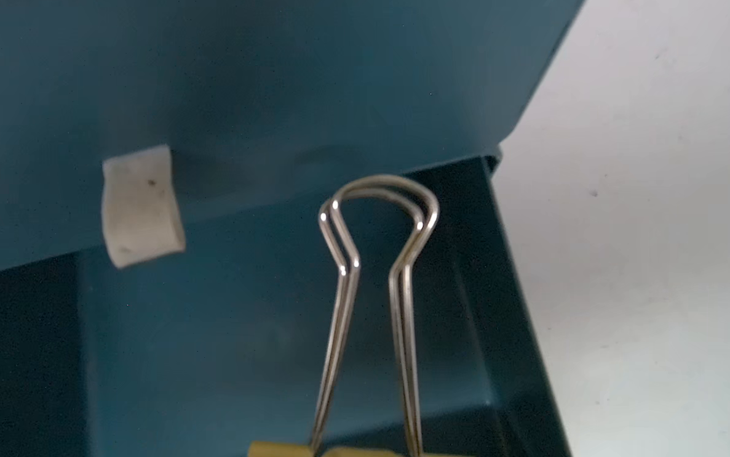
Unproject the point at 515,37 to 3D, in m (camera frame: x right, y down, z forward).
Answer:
(0.028, -0.032, 0.081)

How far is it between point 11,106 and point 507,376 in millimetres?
160

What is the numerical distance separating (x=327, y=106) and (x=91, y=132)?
4.4cm

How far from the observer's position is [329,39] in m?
0.070

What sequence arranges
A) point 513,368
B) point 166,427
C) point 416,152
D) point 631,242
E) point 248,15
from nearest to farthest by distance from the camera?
point 248,15 < point 416,152 < point 513,368 < point 166,427 < point 631,242

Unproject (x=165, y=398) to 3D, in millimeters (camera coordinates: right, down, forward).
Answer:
(-91, 73, 180)

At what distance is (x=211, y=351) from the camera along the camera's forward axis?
186 mm

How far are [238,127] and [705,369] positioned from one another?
21.3cm

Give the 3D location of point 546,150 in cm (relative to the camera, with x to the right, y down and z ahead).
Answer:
(9.1, -3.5, 21.7)

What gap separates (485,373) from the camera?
0.177 metres

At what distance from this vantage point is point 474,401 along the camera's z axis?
0.175 meters

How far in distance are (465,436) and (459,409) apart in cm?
1.0

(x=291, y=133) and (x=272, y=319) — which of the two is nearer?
(x=291, y=133)

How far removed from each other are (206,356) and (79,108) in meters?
0.139

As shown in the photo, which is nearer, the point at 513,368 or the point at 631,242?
the point at 513,368

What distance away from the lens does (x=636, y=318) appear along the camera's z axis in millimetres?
188

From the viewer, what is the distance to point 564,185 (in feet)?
0.690

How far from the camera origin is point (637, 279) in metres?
0.194

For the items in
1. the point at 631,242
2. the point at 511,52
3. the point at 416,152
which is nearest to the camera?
the point at 511,52

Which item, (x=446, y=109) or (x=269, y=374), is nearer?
(x=446, y=109)

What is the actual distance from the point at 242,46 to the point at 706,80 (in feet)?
0.838

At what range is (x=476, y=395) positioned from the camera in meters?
0.175

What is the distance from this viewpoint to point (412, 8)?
0.069 metres
